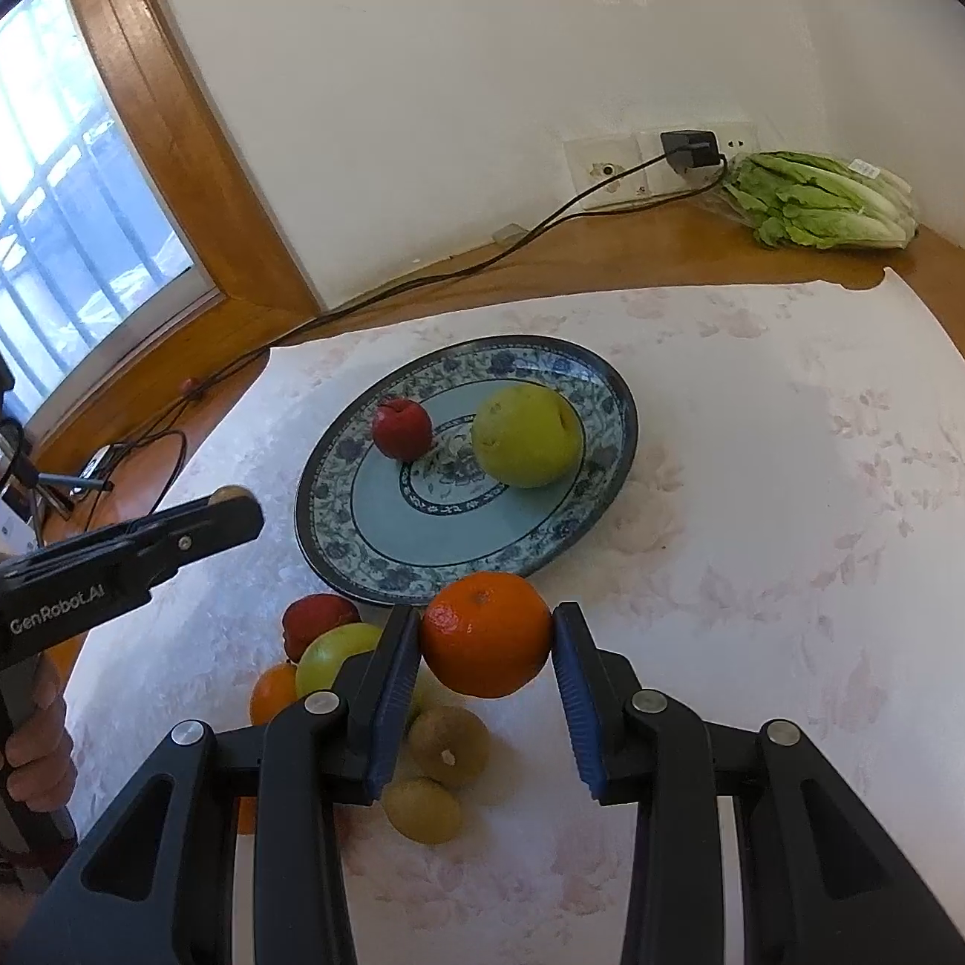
I'm wondering whether the pear at (525,437) is less wide than 0.07 metres. Yes or no? Answer: Yes.
Camera distance of the red apple at (403,429)? Measure in metres. Roughly is fine. Answer: Looks like 0.23 metres.
Looking at this photo, is the pear at (525,437) or the orange at (485,632) farther from where the picture was taken? Answer: The pear lies farther out.
how wide the red apple at (403,429) is? Measure in metres. Roughly is fine. Answer: Somewhere near 0.03 metres.
Need depth of the cloth at (821,557) from the camera. Measure in metres. Roughly is fine. Answer: About 0.14 metres from the camera.
